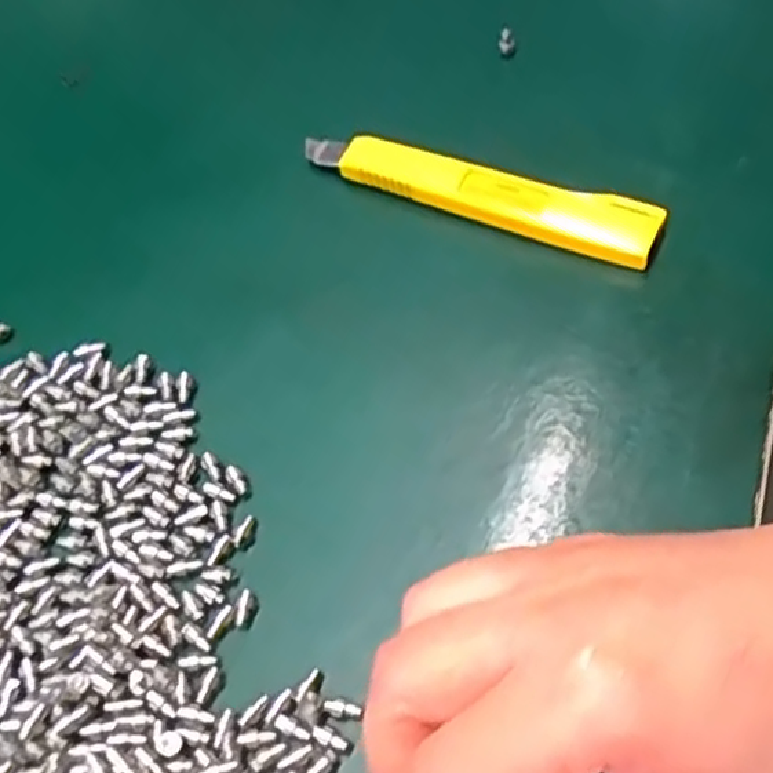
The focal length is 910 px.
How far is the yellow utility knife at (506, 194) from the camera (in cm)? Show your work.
Opposite edges: (303, 152), (657, 241)
Real span parallel to the image plane ≈ 12.5 cm
Span in pixels = √((657 − 303)² + (241 − 152)²) = 365 px
Depth = focal length × real span / span in pixels = 910 × 12.5 / 365 = 31.2 cm
